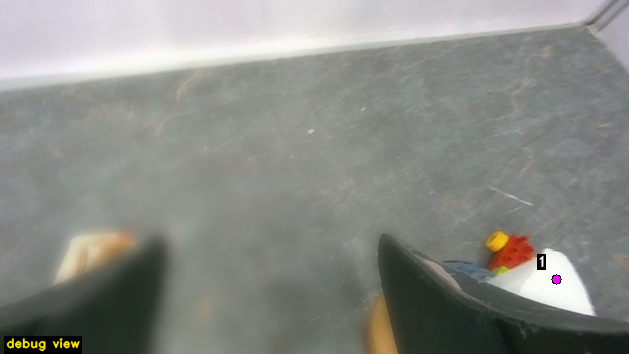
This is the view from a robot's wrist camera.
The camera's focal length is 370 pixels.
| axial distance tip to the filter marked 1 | 2.5 cm |
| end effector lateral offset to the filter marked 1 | 18.1 cm right |
